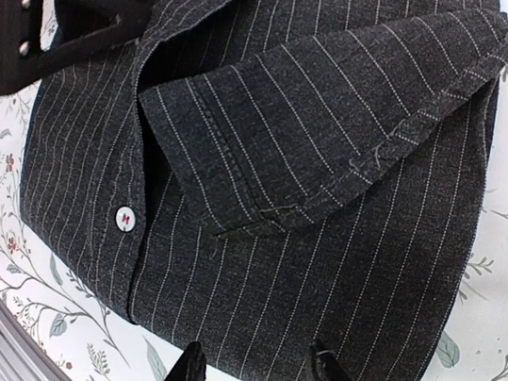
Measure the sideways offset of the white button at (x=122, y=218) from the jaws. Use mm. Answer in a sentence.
Relative to the jaws, the side-to-side position of the white button at (x=122, y=218) is 63 millimetres to the left.

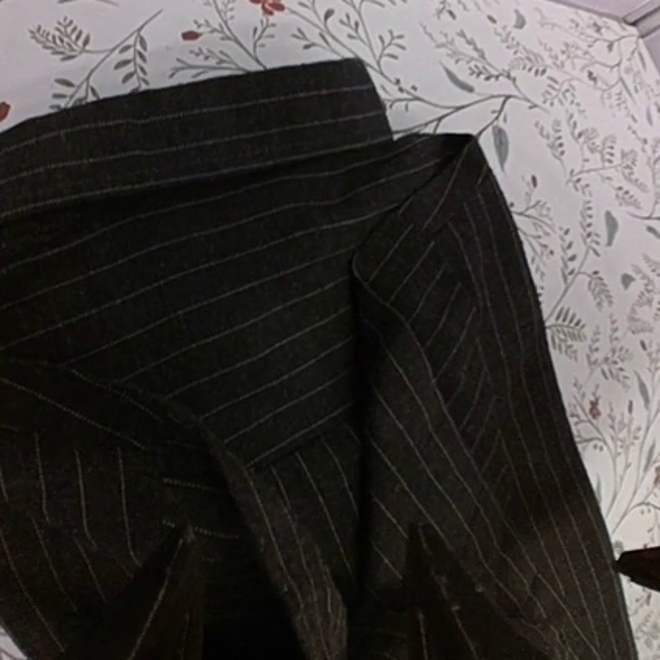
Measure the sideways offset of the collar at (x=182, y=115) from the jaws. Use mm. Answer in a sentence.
Relative to the jaws, the side-to-side position of the collar at (x=182, y=115) is 41 millimetres to the left.

